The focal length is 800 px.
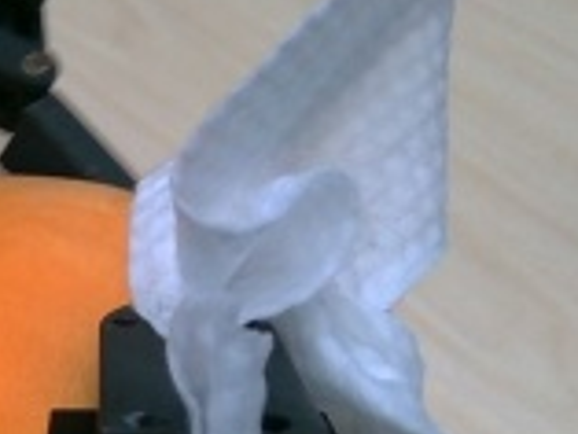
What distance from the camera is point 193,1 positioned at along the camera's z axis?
36.6 cm

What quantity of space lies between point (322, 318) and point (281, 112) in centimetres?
2.5

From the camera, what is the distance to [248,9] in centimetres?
36.5

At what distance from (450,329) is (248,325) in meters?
0.168

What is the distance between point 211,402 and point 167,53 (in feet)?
0.900

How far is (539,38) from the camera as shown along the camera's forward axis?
365mm

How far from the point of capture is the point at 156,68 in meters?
0.330

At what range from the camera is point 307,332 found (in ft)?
0.323

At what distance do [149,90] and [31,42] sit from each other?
16.2 centimetres

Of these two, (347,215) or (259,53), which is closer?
(347,215)

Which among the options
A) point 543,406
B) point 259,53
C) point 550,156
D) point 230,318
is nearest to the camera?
point 230,318

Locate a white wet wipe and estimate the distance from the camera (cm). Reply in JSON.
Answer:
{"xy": [314, 233], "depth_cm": 9.7}

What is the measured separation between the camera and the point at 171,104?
31.5cm

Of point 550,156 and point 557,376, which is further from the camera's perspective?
point 550,156

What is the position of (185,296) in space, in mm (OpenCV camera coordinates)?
(-12, 9, 93)

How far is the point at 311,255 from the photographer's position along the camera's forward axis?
98 mm

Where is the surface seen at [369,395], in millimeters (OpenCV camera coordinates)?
(9, 21, 98)

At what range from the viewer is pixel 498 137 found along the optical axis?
318 millimetres
